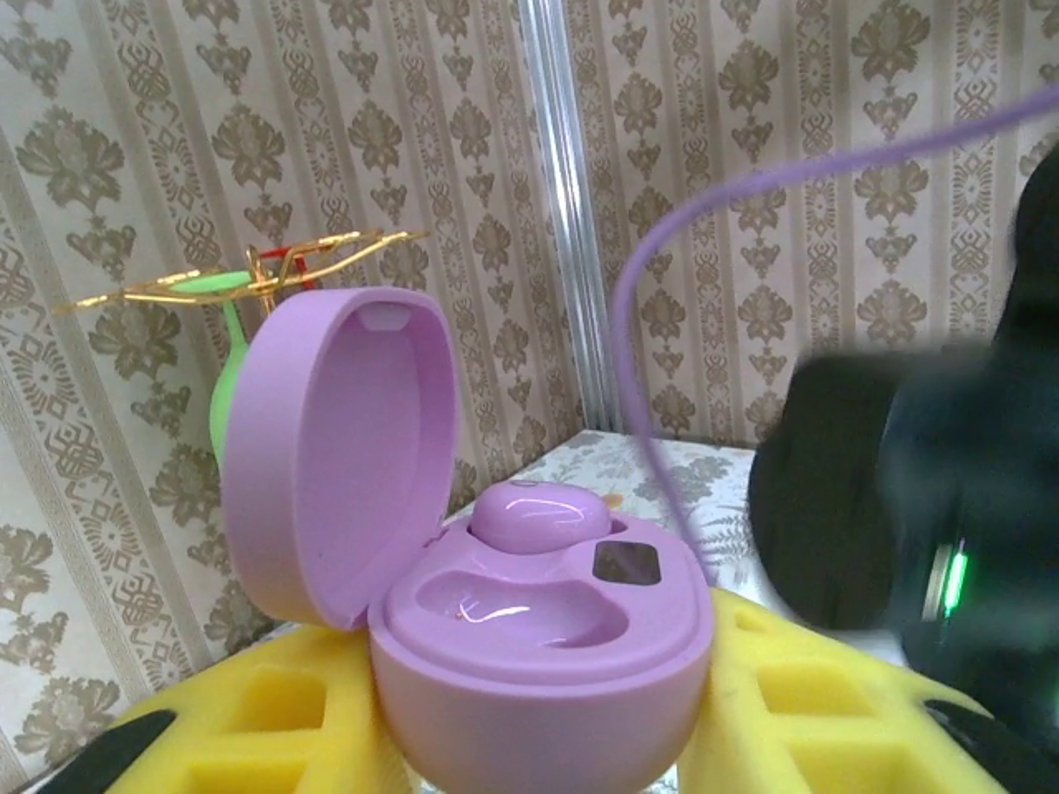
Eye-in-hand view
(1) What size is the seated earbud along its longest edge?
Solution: 0.8 inches
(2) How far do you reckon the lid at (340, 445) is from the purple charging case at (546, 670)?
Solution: 1.5 inches
